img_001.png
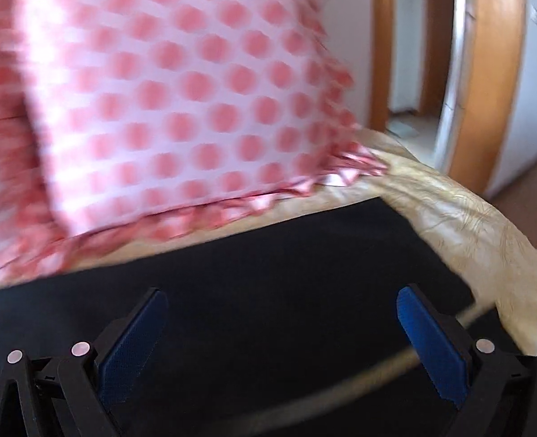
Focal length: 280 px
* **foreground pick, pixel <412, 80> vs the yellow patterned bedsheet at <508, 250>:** yellow patterned bedsheet at <508, 250>
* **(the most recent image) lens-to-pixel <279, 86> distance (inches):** 10.0
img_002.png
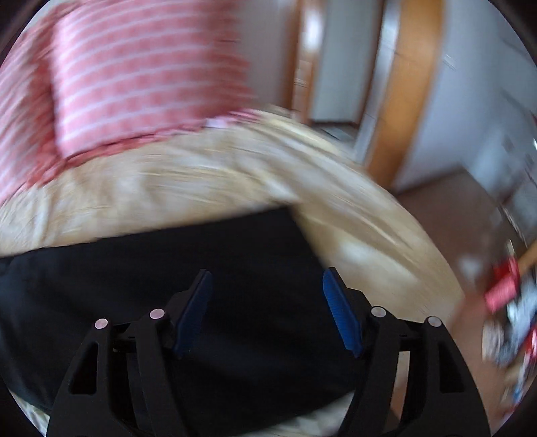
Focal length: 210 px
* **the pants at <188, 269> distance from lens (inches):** 6.4
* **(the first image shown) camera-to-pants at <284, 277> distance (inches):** 10.4
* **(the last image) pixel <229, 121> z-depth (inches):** 14.0
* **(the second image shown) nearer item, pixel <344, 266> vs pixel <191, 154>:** pixel <344, 266>
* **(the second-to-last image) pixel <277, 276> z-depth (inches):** 10.4
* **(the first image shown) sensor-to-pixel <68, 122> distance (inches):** 8.1
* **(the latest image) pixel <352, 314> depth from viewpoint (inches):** 2.9
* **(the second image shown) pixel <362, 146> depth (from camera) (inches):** 57.5
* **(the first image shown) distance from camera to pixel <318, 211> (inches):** 12.8
